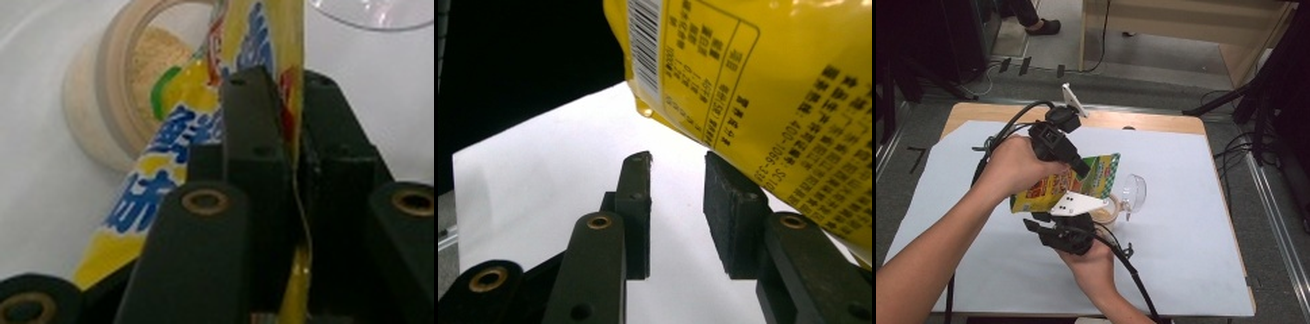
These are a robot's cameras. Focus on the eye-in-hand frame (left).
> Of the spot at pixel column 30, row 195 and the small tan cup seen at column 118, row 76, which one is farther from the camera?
the spot at pixel column 30, row 195
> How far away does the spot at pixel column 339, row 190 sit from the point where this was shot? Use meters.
roughly 0.083 meters
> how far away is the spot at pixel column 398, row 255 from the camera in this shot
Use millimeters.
roughly 66 millimeters
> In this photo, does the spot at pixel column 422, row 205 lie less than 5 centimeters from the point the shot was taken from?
nope
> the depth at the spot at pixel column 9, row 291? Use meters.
roughly 0.064 meters
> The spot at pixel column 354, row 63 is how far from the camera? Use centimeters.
roughly 35.8 centimeters
